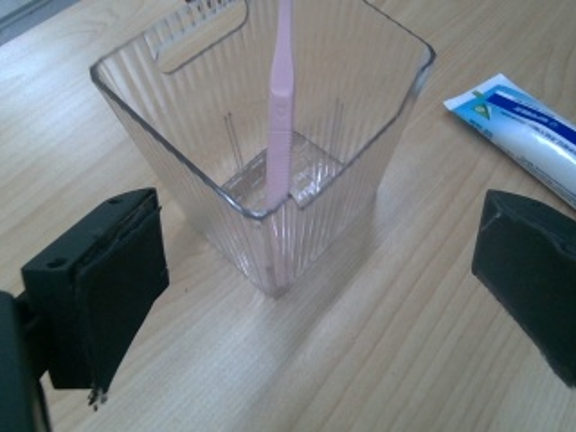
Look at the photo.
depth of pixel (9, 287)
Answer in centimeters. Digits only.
22.7
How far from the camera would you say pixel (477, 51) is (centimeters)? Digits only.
31.3
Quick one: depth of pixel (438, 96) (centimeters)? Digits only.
29.0
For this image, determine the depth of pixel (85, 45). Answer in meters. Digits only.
0.328
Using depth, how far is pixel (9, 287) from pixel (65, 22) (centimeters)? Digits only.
24.3
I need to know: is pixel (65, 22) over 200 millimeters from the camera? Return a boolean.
True
